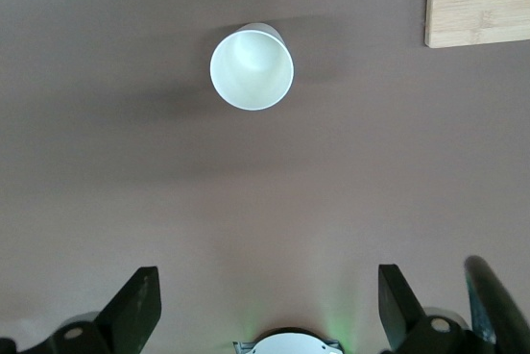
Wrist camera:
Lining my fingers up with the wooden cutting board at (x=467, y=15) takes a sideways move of 0.19 metres right.
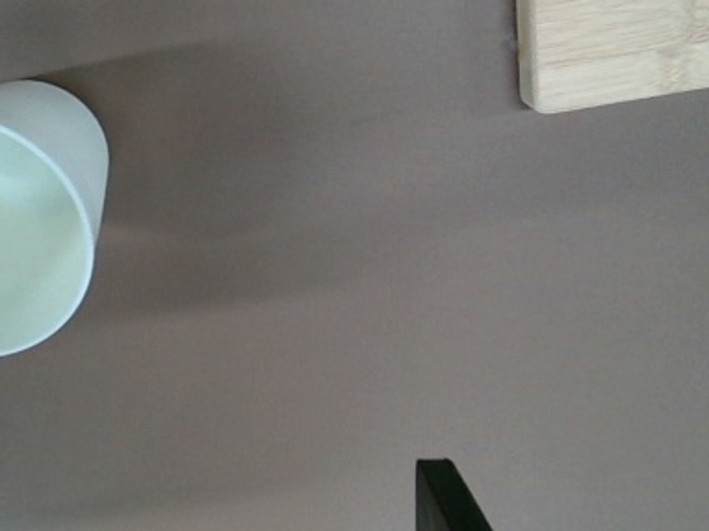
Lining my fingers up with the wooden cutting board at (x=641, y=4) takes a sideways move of 0.14 metres right.
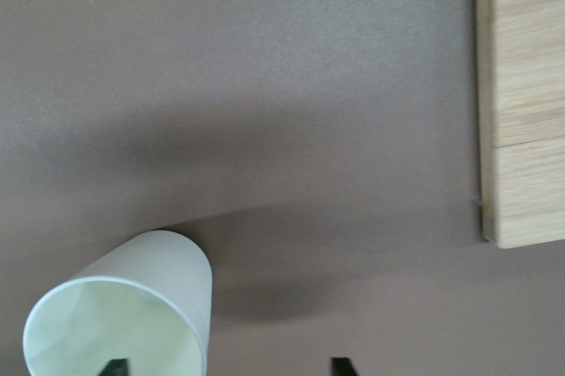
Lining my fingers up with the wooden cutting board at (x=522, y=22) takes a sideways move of 0.13 metres right.
